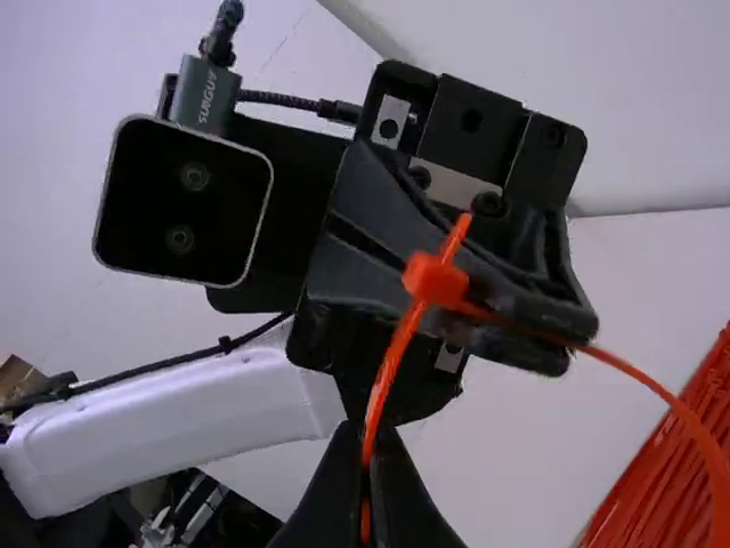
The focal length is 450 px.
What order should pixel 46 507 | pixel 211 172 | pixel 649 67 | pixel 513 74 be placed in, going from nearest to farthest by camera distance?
pixel 211 172 < pixel 46 507 < pixel 649 67 < pixel 513 74

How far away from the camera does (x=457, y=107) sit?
133 millimetres

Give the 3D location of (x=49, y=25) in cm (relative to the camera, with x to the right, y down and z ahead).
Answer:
(-48.4, -38.7, 67.7)

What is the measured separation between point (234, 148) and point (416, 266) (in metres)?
0.08

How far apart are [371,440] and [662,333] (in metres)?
0.54

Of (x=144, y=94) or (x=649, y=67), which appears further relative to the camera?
(x=144, y=94)

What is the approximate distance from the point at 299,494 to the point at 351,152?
2.643 ft

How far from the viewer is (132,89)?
0.70m

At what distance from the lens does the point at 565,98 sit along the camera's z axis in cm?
61.3

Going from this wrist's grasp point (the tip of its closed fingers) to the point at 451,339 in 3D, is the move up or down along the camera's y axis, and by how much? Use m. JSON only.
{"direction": "up", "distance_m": 0.025}

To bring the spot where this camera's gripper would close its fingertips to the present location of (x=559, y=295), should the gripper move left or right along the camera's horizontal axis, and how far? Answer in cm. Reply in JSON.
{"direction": "right", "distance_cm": 3.2}

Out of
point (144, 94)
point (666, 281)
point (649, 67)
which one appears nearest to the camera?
point (649, 67)

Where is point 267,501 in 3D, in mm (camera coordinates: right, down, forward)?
(-177, 396, 793)

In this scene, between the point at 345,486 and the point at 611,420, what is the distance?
515 mm

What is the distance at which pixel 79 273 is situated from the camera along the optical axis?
716mm

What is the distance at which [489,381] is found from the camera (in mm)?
730

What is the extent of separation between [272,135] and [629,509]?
17.76 inches

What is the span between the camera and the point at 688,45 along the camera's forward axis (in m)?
0.43

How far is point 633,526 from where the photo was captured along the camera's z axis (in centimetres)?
38.9

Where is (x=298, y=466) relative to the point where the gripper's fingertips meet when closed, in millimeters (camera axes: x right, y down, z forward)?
(-122, 298, 700)

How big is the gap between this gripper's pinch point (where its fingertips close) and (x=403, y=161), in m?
0.07

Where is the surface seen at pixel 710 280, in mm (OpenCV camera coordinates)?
(386, 1, 498)

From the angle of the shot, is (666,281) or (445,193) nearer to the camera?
(445,193)

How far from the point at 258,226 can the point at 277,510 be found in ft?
2.63

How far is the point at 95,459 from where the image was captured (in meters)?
0.23

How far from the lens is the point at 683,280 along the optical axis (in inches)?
20.80

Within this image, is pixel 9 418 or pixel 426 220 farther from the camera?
pixel 9 418
